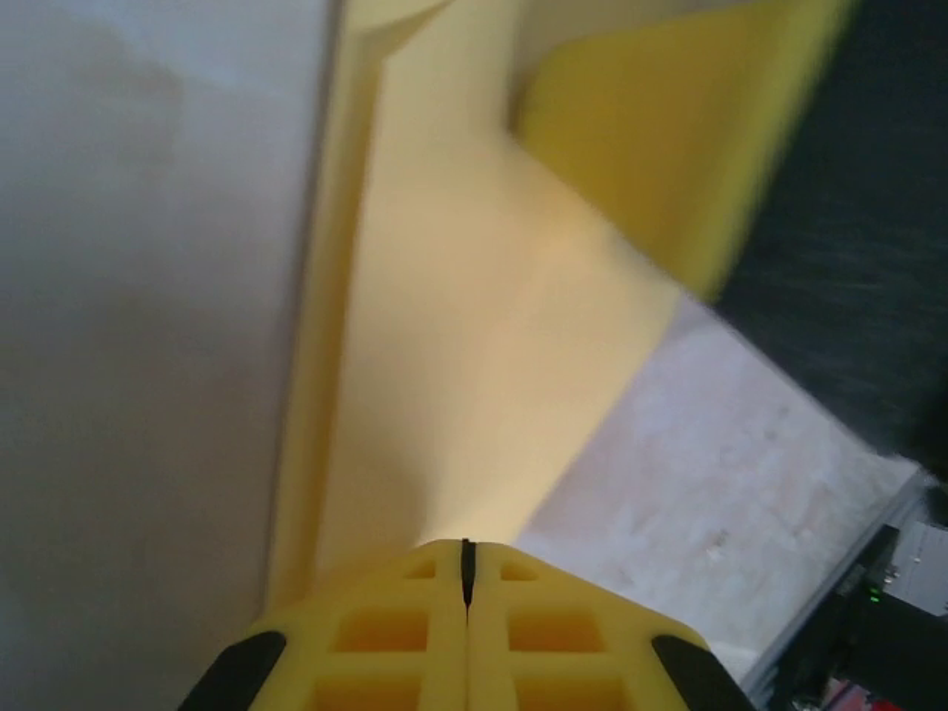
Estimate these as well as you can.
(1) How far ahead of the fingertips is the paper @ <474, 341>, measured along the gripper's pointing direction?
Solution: 22 mm
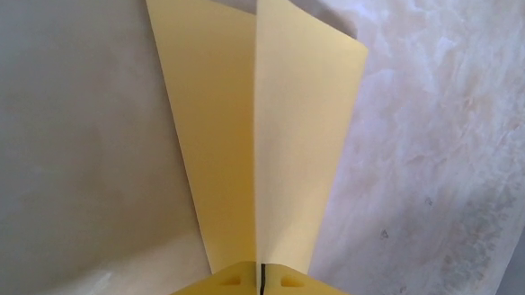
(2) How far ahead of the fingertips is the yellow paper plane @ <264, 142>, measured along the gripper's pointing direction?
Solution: 33 mm
